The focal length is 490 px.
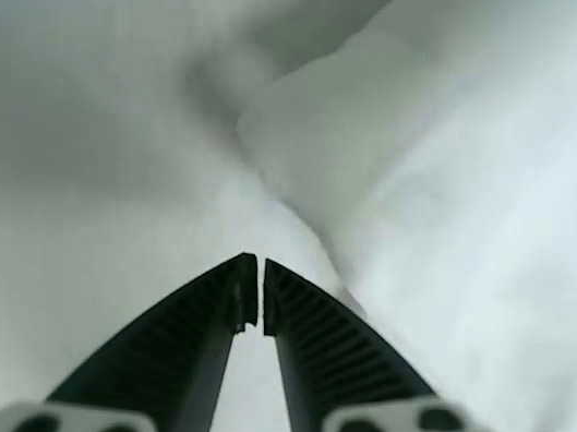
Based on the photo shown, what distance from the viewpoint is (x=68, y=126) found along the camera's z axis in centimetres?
13.0

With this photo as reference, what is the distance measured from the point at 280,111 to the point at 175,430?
7.7cm

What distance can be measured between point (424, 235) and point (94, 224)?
98mm

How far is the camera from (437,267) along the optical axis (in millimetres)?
149

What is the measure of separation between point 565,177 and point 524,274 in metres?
0.03

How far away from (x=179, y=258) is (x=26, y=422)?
0.267ft

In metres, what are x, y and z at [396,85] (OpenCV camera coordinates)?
(0.026, -0.031, 0.118)

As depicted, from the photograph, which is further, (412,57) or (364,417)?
(412,57)

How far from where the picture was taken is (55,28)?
11.6cm

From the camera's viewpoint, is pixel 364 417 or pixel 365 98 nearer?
pixel 364 417

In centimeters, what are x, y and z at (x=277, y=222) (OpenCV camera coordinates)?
(-0.3, 0.2, 14.4)

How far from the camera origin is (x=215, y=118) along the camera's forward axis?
127mm

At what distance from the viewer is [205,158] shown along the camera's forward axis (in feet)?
0.44

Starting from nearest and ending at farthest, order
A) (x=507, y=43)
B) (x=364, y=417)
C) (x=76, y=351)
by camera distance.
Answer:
(x=364, y=417), (x=507, y=43), (x=76, y=351)

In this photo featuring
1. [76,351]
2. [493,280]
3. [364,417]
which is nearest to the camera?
[364,417]

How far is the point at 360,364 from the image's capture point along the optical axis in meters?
0.09

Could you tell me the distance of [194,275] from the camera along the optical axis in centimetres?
15.6

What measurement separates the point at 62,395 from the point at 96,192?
7.1cm

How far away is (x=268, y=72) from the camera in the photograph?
120 millimetres

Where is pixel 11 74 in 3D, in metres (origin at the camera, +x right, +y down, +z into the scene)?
(-0.070, -0.036, 0.123)

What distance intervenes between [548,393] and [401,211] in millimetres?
94

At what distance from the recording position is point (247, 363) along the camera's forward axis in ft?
0.58

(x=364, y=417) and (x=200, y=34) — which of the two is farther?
(x=200, y=34)
